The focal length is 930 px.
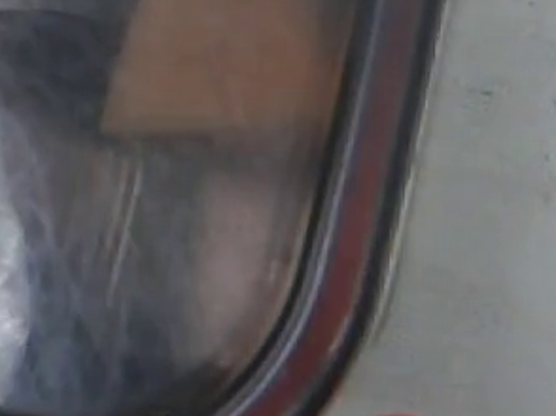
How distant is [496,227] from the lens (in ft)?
0.632

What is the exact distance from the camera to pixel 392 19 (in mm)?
138

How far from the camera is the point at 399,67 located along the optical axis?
13.7 centimetres

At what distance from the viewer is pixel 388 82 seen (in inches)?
5.41

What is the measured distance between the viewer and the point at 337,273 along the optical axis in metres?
0.136

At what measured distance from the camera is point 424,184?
0.200 m

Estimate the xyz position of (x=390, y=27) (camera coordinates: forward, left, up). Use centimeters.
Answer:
(13.8, -1.7, 2.7)

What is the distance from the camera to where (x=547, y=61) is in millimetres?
195

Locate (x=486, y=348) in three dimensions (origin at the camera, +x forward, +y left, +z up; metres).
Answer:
(0.189, -0.043, -0.029)

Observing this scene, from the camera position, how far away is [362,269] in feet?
0.445

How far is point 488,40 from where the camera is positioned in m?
0.200

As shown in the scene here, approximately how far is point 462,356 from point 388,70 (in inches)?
3.02

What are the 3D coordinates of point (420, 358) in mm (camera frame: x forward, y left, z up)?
(193, -30, -32)
